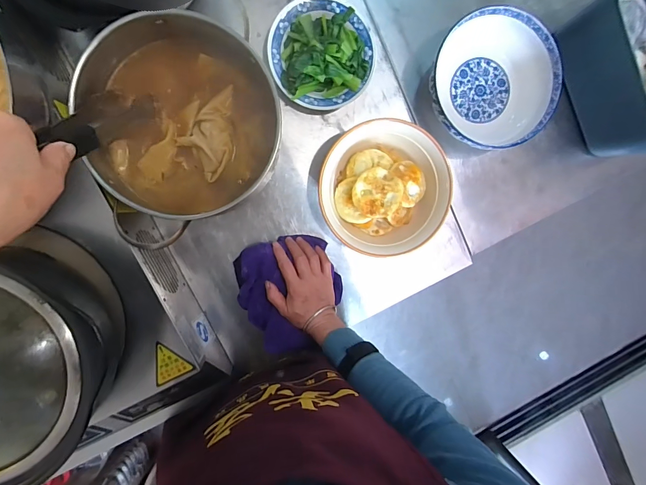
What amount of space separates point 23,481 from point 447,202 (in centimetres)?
64.9

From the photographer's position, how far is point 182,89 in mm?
504

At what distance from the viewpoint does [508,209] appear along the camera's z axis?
25.63 inches

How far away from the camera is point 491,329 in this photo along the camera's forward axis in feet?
5.01

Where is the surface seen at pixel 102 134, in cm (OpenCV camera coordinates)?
(-30.9, -15.2, 48.7)

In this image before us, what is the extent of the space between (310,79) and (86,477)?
3.829ft

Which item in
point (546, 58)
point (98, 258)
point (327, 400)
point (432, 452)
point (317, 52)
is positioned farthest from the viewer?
point (546, 58)

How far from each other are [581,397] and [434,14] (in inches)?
72.17

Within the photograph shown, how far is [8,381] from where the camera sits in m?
0.37

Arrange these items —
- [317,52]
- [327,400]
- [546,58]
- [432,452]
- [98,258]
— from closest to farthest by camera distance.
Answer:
[432,452]
[327,400]
[98,258]
[317,52]
[546,58]

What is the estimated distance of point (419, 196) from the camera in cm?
58.1

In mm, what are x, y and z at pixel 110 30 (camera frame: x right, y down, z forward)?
(-251, -250, 410)

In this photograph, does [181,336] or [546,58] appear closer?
[181,336]

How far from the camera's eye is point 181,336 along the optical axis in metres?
0.49

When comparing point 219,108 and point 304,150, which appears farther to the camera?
point 304,150

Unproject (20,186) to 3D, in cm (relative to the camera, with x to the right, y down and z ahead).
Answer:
(-20.3, -3.8, 23.3)

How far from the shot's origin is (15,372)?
0.38 meters

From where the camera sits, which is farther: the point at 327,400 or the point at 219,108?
the point at 219,108

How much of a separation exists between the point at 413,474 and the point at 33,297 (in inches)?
16.31

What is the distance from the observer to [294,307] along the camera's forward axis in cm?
56.9

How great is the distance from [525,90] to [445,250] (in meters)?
0.31

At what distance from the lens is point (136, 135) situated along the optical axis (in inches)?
19.50

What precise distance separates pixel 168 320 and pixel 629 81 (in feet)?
2.50
